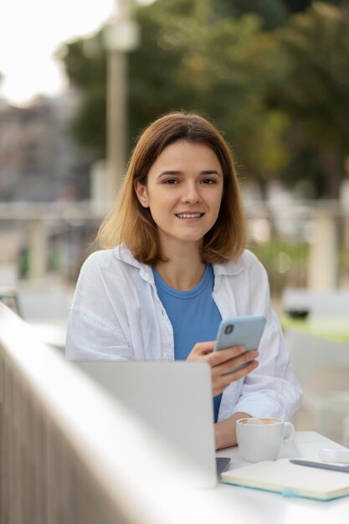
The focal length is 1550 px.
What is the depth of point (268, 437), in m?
1.95
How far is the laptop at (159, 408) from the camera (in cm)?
174.5
